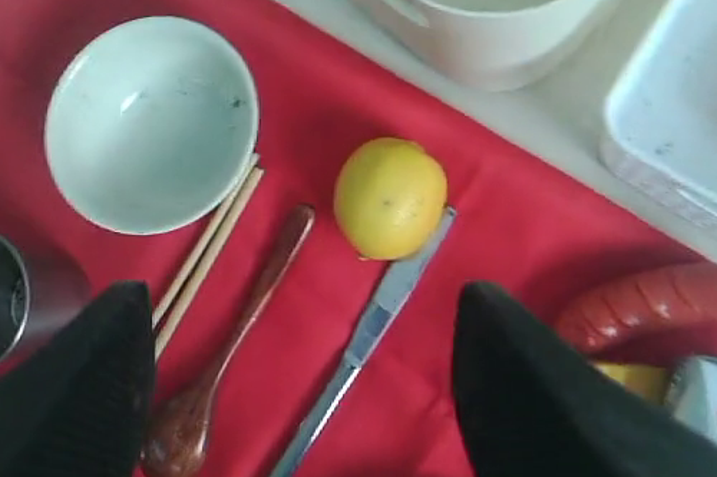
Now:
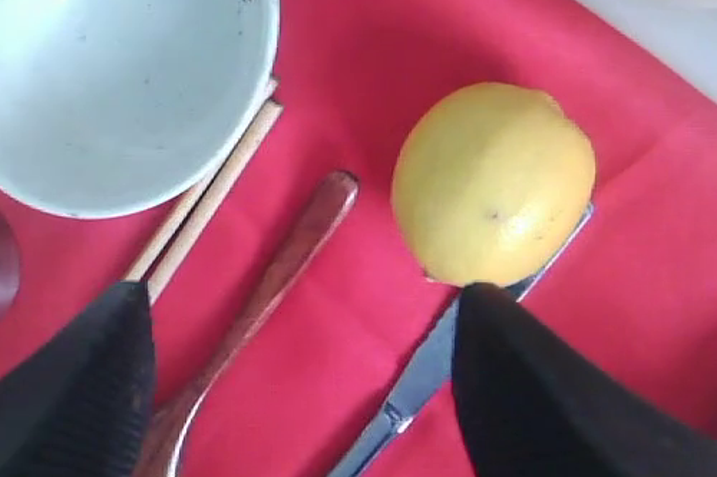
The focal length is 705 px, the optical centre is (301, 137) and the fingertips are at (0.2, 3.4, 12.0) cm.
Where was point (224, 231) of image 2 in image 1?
[231, 254]
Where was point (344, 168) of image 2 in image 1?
[305, 201]
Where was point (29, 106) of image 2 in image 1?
[103, 178]
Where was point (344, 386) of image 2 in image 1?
[318, 347]
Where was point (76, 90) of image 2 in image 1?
[129, 170]
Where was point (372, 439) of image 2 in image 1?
[339, 381]
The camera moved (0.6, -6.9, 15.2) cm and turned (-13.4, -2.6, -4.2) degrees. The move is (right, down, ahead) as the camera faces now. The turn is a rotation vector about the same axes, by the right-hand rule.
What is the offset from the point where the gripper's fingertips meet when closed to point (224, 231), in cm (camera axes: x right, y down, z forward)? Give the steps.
In image 1: (231, 254)
Lens distortion: small
With the camera's turn undone = (231, 254) rotated by (13.4, 2.6, 4.2) degrees = (262, 84)
Parallax in y = 84 - 231 = -147 px
Pixels from centre = 84 - 137 = -53 px
Depth = (focal length * move down - pixels from centre * move ahead) / parallax = (705 * (-6.9) - (-53) * 15.2) / (-147) = (-4864.5 - (-805.6)) / (-147) = -4058.9 / (-147) = 27.6 cm
Right of the camera = (x - centre x) * depth / focal length = (224 - 301) * 27.6 / 705 = -3.0 cm
Down from the camera = (y - centre y) * depth / focal length = (231 - 137) * 27.6 / 705 = 3.7 cm
From the fingertips = (right, down, depth) - fingertips = (-3.0, 3.7, 27.6) - (0.2, 3.4, 12.0) = (-3.2, 0.3, 15.6) cm
Between the fingers? no
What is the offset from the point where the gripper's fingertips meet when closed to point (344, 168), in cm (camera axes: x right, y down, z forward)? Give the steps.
In image 1: (305, 201)
Lens distortion: small
With the camera's turn undone = (305, 201) rotated by (13.4, 2.6, 4.2) degrees = (339, 37)
Parallax in y = 37 - 168 = -131 px
Pixels from centre = 37 - 137 = -100 px
Depth = (focal length * move down - pixels from centre * move ahead) / parallax = (705 * (-6.9) - (-100) * 15.2) / (-131) = (-4864.5 - (-1520)) / (-131) = -3344.5 / (-131) = 25.5 cm
Right of the camera = (x - centre x) * depth / focal length = (344 - 301) * 25.5 / 705 = 1.6 cm
Down from the camera = (y - centre y) * depth / focal length = (168 - 137) * 25.5 / 705 = 1.1 cm
From the fingertips = (right, down, depth) - fingertips = (1.6, 1.1, 25.5) - (0.2, 3.4, 12.0) = (1.4, -2.3, 13.5) cm
Between the fingers? no
